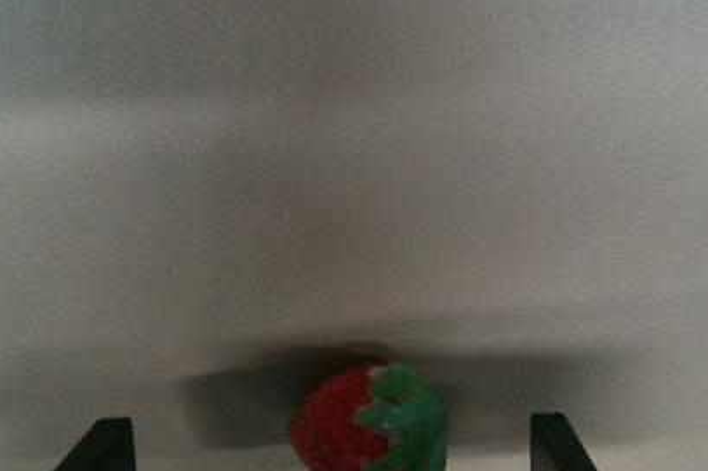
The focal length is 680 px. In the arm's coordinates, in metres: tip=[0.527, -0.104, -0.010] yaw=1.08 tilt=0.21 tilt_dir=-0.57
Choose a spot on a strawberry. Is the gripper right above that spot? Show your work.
Strawberry: at (359, 438)
Spot straight below the gripper: (334, 428)
Offset right in the image ≈ 0.006 m
Offset up in the image ≈ 0.011 m
Image right, in the arm's axes = (cos(yaw), sin(yaw)) = (cos(1.08), sin(1.08)) = (0.471, 0.882)
Image up, in the arm's axes = (-sin(yaw), cos(yaw)) = (-0.882, 0.471)
Move = offset right × image right + offset up × image up = 0.006 × (0.471, 0.882) + 0.011 × (-0.882, 0.471) = (-0.007, 0.010) m
Target = tip + move = (0.527, -0.104) + (-0.007, 0.010) = (0.520, -0.094) m
Distance to move = √((-0.007)² + 0.010²) = 0.012 m
Lined up (within 0.02 m)? 0.012 < 0.02, so yes
